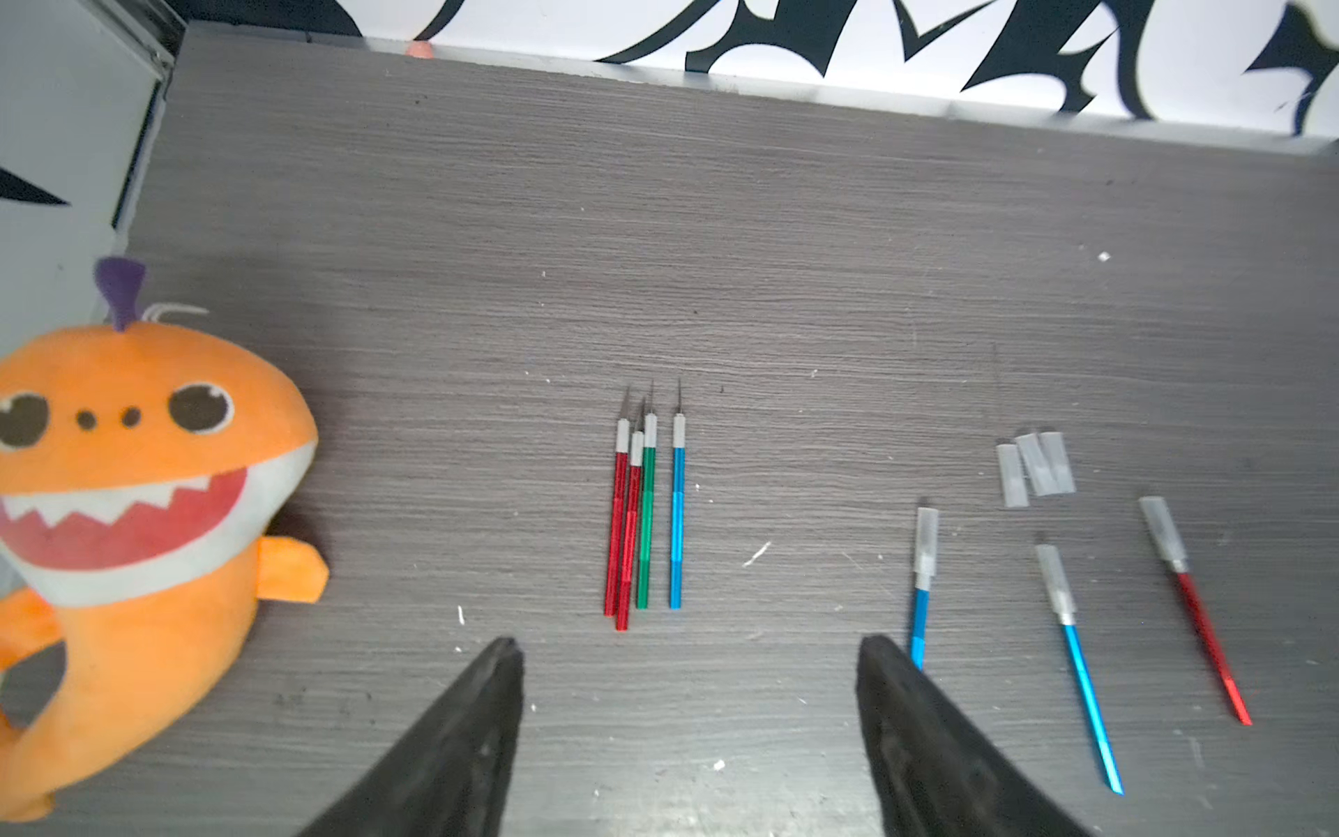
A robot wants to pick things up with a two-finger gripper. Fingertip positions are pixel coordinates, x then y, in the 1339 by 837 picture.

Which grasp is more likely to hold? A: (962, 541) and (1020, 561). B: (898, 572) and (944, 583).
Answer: B

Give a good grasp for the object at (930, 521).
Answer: [[898, 571], [944, 582]]

